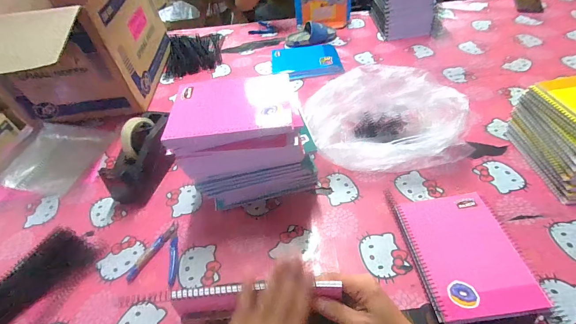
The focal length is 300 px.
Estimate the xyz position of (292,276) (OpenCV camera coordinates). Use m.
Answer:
(0.005, 0.124, 0.330)

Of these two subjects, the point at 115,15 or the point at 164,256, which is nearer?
the point at 164,256

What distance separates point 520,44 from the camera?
3.097 ft

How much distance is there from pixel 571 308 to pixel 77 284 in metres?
0.788

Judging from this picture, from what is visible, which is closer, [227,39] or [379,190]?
[379,190]

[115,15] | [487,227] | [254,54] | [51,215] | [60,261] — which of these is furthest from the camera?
[254,54]

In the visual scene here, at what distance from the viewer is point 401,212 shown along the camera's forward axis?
0.541 metres

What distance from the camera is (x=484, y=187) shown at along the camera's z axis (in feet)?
1.945

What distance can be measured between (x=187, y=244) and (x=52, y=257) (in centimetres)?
25.9

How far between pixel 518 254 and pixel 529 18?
94.9 centimetres

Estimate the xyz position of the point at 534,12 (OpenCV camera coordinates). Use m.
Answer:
(0.884, -0.537, 1.090)

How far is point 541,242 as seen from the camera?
51.3 centimetres

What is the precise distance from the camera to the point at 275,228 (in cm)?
57.8

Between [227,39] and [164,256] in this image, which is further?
[227,39]

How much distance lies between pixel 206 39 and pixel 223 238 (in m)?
0.866

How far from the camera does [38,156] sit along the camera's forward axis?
0.790 metres

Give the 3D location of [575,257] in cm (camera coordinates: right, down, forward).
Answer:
(46.8, 15.5, 49.4)

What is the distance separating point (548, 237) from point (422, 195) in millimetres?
208

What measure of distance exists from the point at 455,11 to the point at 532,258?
0.981 meters

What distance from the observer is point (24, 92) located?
822 millimetres

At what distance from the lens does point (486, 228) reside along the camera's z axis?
1.664 ft

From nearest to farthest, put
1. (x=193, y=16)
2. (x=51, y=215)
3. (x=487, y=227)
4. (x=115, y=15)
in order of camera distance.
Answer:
(x=487, y=227)
(x=51, y=215)
(x=115, y=15)
(x=193, y=16)

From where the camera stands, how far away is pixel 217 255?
1.811 ft
